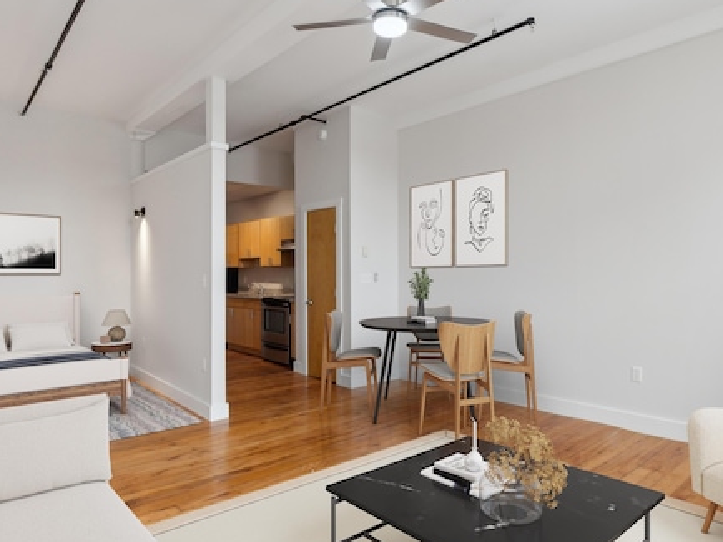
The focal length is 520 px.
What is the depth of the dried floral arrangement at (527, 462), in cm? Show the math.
Edge pixels: (486, 428), (568, 471)
Real size ≈ 33.1 cm
Apparent size = √((568 − 486)² + (471 − 428)²) = 93 px
Distance = focal length × real size ÷ apparent size = 520 × 33.1 ÷ 93 = 185.1 cm
